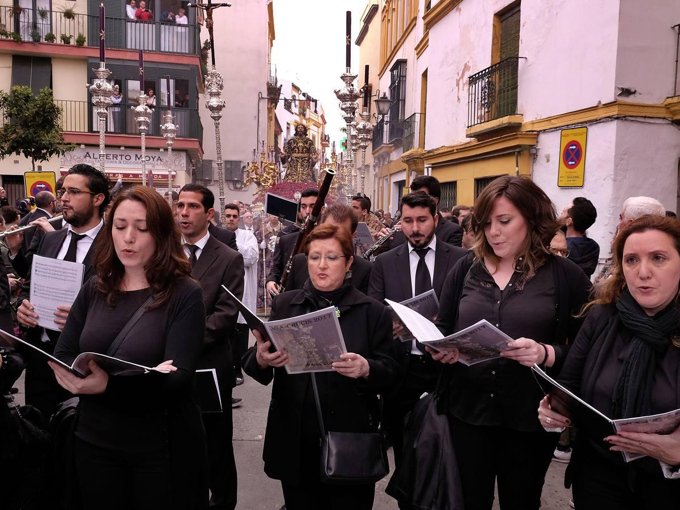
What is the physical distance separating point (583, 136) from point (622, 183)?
1074 millimetres

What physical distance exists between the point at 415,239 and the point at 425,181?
1401 millimetres

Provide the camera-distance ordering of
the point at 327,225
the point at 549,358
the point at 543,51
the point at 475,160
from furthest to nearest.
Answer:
the point at 475,160 > the point at 543,51 > the point at 327,225 > the point at 549,358

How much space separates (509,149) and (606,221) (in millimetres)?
3163

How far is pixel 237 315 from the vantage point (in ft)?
12.2

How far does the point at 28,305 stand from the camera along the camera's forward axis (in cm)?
345

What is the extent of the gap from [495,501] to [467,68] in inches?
474

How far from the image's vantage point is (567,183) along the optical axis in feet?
32.4

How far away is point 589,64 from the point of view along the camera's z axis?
9.25 meters

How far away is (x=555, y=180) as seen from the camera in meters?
10.4

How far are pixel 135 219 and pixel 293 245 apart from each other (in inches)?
134

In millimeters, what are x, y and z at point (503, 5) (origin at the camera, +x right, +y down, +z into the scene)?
(3389, -5178, 12271)

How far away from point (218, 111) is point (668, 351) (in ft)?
27.4

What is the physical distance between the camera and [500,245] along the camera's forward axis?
287cm

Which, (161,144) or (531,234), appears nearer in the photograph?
(531,234)

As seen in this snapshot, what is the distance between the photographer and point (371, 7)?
109 feet

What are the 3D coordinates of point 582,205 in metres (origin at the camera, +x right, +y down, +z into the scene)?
(2.16, -0.44, 5.27)

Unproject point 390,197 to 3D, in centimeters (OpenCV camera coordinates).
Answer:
(227, -261, 2676)

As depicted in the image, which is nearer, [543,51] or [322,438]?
[322,438]

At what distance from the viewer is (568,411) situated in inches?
91.3

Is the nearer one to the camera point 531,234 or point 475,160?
point 531,234

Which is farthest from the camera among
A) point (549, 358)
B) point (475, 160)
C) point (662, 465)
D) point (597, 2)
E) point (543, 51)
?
point (475, 160)

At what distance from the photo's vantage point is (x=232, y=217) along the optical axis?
844 centimetres
